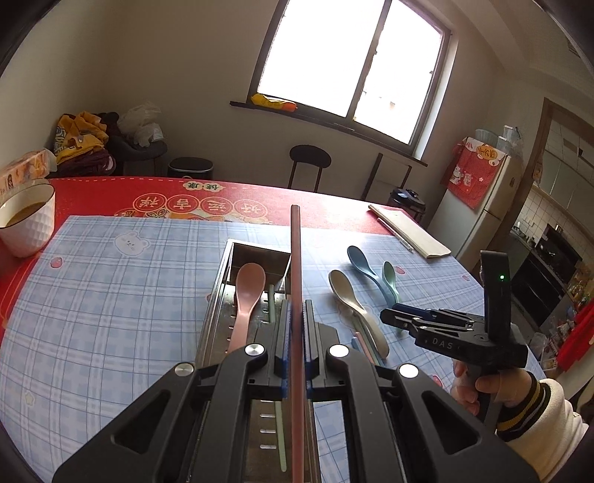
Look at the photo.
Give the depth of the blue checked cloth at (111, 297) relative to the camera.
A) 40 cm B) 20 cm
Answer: B)
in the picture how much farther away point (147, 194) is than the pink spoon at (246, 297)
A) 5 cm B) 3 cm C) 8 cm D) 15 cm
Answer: D)
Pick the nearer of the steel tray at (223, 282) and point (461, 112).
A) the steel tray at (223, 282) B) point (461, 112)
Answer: A)
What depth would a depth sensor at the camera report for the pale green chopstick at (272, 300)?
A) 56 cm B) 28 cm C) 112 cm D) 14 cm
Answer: B)
